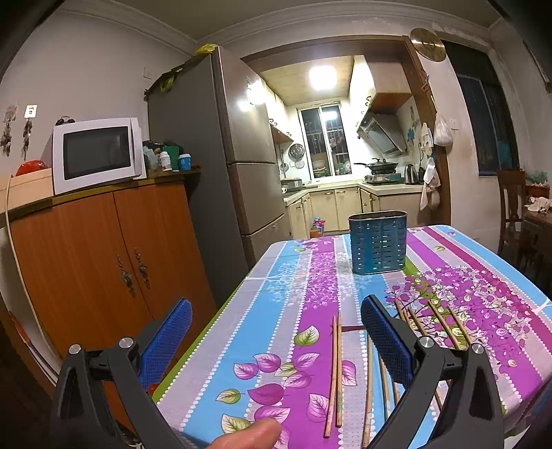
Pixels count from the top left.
**Question:** Is the surface at (354, 138) further back in the scene than the surface at (450, 307)?
**Answer:** Yep.

**Question:** Where along the depth axis is the surface at (305, 65), counting from the camera? (Unit: centimetres) Tell me briefly.
**Answer:** That's 189 cm.

**Question:** Work out whether the surface at (250, 143) or the surface at (352, 116) is the more distant one. Tell me briefly.
**Answer:** The surface at (352, 116) is the more distant one.

**Question:** In this image, is the surface at (331, 146) over 200 cm away from the camera?
**Answer:** Yep.

**Question:** Give me the depth of the surface at (164, 323). (Unit: centimetres) Tell me briefly.
**Answer:** It's 8 cm away.

**Question:** Estimate, in the real 3D scene, the distance from the surface at (450, 307) to the surface at (354, 138). (Unit: centimetres) Tell me briefly.
**Answer:** Looks like 366 cm.

